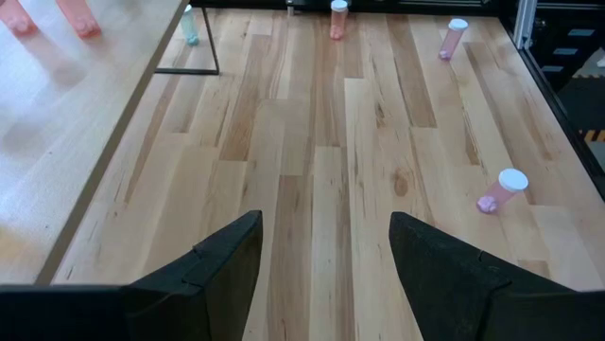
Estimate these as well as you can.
L/R of the small orange bottle at (89,27) w.r.t. gripper: Left
Aim at the small orange bottle at (89,27) image vertical direction: Up
the pink bottle at (511,184) z-depth: 314 mm
